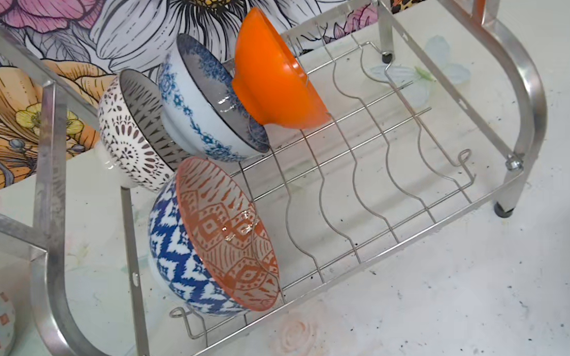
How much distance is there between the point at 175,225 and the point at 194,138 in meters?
0.100

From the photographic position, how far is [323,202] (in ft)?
1.187

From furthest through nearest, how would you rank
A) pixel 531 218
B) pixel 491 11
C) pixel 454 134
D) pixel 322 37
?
pixel 322 37
pixel 454 134
pixel 531 218
pixel 491 11

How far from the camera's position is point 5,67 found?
443mm

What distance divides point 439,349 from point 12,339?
40.4cm

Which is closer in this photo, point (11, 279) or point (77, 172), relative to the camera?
point (11, 279)

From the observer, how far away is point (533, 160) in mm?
226

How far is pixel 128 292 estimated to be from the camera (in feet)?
1.271

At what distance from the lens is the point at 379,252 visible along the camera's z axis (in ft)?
1.037

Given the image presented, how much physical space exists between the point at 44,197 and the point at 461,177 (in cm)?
33.9

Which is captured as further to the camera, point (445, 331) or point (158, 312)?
point (158, 312)

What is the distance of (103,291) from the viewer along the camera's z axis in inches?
15.65

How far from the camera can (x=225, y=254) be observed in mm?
308

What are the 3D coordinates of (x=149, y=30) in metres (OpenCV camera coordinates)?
(-0.151, -0.159, 0.443)

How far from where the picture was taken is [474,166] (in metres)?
0.326

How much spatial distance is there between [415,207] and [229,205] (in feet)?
0.575

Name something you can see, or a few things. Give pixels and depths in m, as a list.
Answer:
- orange-white geometric bowl (224, 236): 0.313 m
- blue floral bowl (203, 107): 0.279 m
- plain orange bowl (273, 75): 0.284 m
- black-and-white lattice bowl (128, 129): 0.285 m

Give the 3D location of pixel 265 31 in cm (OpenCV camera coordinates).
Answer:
(-1.2, -10.6, 28.1)
